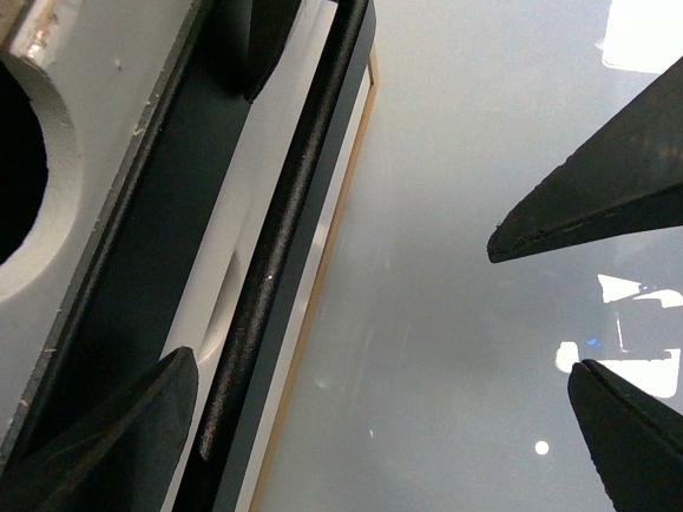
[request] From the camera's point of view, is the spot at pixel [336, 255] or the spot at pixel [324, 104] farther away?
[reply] the spot at pixel [336, 255]
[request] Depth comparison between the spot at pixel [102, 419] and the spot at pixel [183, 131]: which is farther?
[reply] the spot at pixel [183, 131]
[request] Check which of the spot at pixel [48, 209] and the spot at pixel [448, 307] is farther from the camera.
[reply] the spot at pixel [448, 307]
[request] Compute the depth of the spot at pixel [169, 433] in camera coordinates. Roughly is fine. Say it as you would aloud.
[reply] nine centimetres
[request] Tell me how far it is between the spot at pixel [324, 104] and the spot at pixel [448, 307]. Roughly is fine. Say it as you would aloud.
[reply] seventeen centimetres
